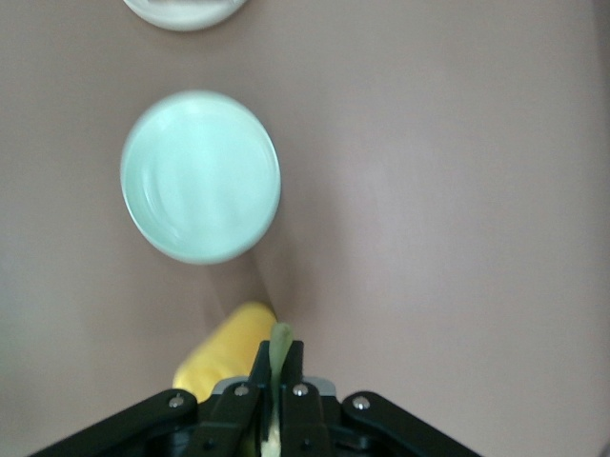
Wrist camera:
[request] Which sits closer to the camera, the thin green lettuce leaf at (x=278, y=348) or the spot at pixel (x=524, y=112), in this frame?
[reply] The thin green lettuce leaf at (x=278, y=348).
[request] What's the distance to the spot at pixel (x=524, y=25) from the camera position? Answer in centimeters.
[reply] 41.6cm.
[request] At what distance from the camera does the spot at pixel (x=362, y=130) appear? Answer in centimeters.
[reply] 44.4cm.
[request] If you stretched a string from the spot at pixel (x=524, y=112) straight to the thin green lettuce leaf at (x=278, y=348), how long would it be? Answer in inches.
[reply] 16.7in.
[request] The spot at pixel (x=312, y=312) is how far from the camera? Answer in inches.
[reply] 18.4in.
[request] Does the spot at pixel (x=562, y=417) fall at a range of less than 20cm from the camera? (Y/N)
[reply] N.
